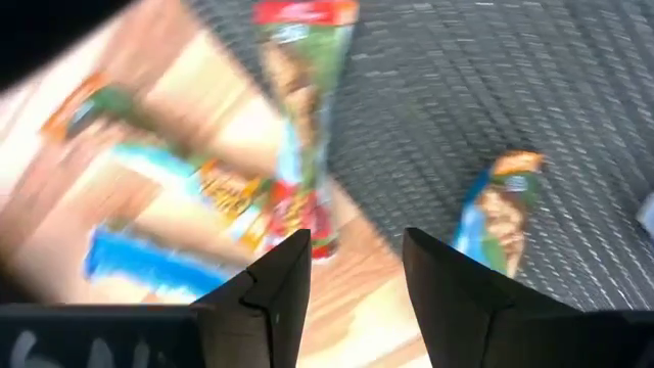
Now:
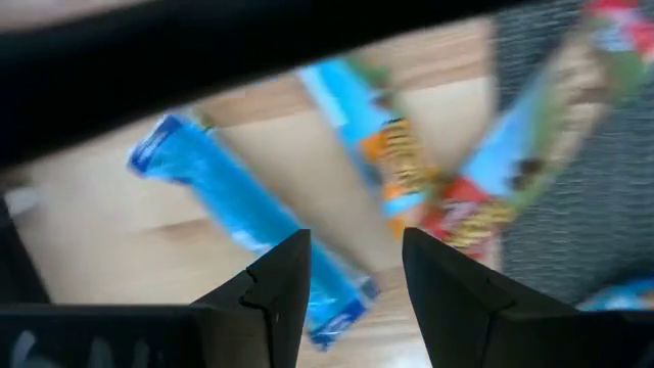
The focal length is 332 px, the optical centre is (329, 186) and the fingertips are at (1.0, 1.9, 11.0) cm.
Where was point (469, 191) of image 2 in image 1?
[282, 190]
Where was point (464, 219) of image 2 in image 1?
[286, 213]
